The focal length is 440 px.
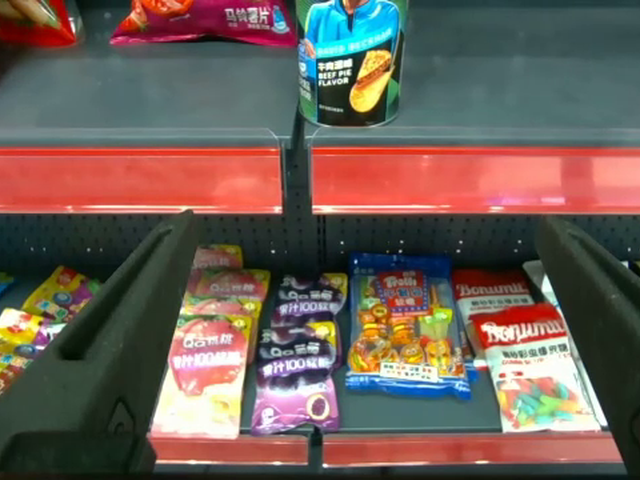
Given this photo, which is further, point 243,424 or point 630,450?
point 243,424

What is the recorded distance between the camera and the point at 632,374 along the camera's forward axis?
0.080 meters

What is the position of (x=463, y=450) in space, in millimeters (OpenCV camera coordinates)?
(182, 265, 532)

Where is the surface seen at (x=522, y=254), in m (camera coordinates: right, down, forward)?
(0.341, 0.024, 0.711)

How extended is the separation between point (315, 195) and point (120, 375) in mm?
194

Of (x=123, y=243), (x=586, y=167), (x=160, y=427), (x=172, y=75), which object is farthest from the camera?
(x=123, y=243)

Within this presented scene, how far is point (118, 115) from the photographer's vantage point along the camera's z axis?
0.290 m

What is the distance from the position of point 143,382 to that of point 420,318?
0.566 meters

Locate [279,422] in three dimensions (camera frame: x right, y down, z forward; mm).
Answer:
(-49, 227, 536)

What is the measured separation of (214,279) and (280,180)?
0.479 meters

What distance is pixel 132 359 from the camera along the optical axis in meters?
0.082

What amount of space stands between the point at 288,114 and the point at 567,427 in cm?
51.5

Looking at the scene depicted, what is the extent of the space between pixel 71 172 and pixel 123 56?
163 mm

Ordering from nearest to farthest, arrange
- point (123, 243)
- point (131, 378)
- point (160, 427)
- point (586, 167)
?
point (131, 378) < point (586, 167) < point (160, 427) < point (123, 243)

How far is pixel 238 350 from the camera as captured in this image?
590 mm

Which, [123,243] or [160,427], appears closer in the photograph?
[160,427]

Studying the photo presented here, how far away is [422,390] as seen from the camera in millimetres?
548

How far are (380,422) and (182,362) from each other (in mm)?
273

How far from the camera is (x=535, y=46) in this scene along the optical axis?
0.379 m

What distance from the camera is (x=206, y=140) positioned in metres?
0.260

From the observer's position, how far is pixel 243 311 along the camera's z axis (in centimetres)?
64.0

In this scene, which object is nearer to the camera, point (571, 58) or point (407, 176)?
point (407, 176)

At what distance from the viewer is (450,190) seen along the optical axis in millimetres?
254
